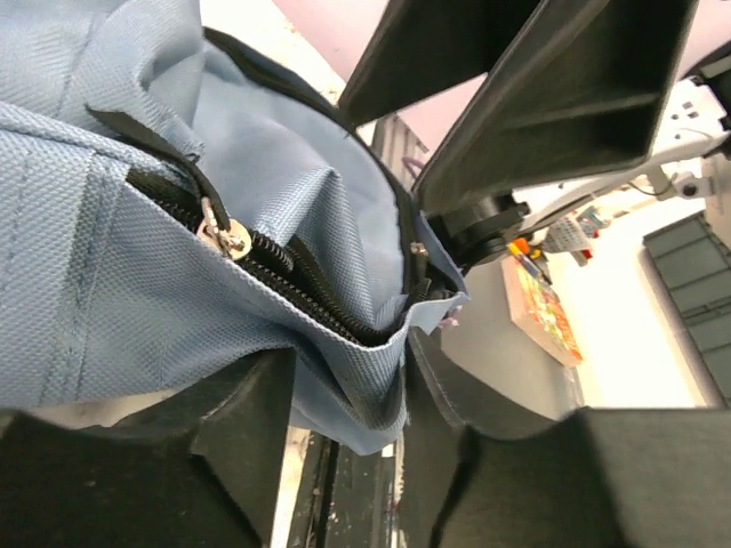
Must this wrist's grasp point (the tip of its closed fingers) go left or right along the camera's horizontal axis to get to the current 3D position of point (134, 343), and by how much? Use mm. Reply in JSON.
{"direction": "left", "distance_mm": 56}

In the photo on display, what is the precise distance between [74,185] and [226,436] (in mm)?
70

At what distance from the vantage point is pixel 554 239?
3.592 feet

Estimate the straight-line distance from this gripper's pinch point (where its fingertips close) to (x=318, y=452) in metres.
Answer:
0.201

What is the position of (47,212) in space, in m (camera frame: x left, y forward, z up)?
(0.072, 0.099, 0.015)

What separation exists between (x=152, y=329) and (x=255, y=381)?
0.040m

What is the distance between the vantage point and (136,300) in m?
0.114

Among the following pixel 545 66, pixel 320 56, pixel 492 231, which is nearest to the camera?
pixel 545 66

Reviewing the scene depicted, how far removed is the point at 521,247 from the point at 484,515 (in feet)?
3.042

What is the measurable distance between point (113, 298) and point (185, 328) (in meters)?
0.019

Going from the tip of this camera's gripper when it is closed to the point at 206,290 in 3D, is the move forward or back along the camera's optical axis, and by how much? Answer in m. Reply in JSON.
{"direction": "back", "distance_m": 0.034}

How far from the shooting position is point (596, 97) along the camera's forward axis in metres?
0.144

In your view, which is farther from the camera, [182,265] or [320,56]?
[320,56]

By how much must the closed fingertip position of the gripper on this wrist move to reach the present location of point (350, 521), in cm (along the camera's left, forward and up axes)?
(0.7, 16.4, -15.1)

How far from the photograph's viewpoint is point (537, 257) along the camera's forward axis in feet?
3.388

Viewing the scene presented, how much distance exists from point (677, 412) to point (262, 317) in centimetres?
10.0

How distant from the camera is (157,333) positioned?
11.9 cm

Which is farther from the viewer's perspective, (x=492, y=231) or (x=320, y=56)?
(x=320, y=56)

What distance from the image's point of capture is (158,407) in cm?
8.2

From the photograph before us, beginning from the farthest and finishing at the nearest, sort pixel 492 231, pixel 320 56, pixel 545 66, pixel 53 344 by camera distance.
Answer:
pixel 320 56 > pixel 492 231 > pixel 545 66 > pixel 53 344

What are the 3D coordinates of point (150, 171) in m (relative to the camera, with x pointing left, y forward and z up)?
(0.053, 0.108, 0.026)

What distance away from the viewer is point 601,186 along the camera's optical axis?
41.9 cm

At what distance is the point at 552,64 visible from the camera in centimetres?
13.3

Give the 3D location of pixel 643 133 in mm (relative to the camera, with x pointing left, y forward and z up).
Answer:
(-91, 147, 49)

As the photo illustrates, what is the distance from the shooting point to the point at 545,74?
13.4 centimetres

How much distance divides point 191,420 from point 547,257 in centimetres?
117.8

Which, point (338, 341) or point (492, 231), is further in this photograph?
point (492, 231)
